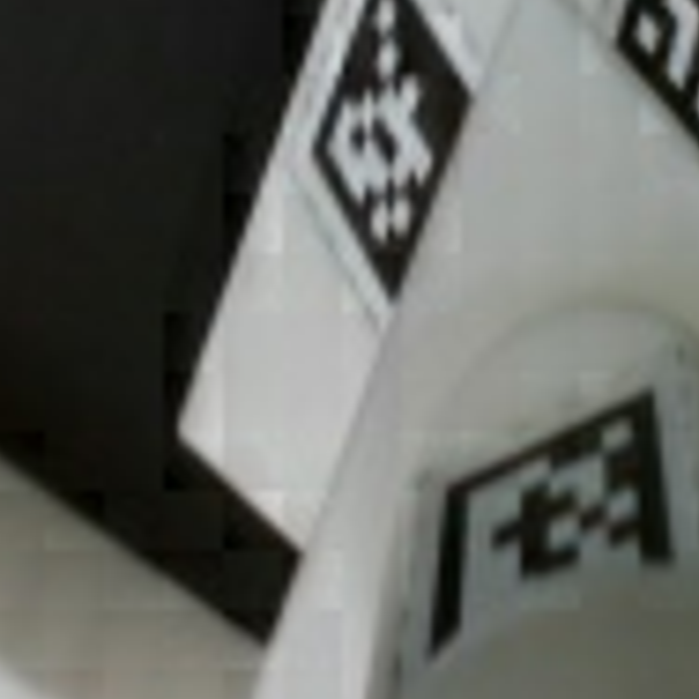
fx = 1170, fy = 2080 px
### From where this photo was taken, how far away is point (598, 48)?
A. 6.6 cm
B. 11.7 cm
B. 11.7 cm

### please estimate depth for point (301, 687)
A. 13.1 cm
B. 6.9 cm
A. 13.1 cm

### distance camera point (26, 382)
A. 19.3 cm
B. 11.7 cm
A. 19.3 cm

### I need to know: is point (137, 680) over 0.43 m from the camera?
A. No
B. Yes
A. No

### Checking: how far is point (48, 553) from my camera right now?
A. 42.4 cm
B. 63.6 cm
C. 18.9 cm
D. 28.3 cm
C. 18.9 cm

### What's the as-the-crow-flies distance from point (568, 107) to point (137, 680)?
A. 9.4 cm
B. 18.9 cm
A. 9.4 cm

